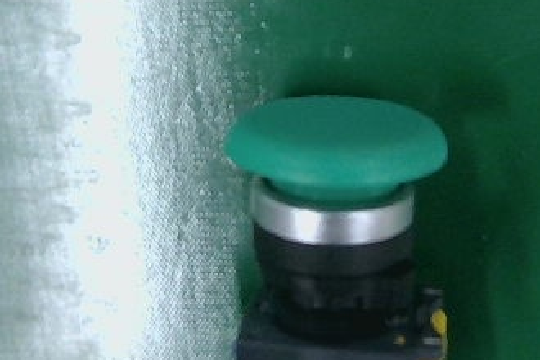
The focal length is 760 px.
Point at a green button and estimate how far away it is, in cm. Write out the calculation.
Position in the image: (324, 149)
Endpoints: (226, 144), (445, 155)
Apparent size = √((445 - 226)² + (155 - 144)²) = 219 px
Physical size ≈ 3.9 cm
Depth = focal length · physical size / apparent size = 760 · 3.9 / 219 = 13.5 cm
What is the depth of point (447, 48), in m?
0.145
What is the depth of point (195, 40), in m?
0.150
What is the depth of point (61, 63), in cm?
15.4
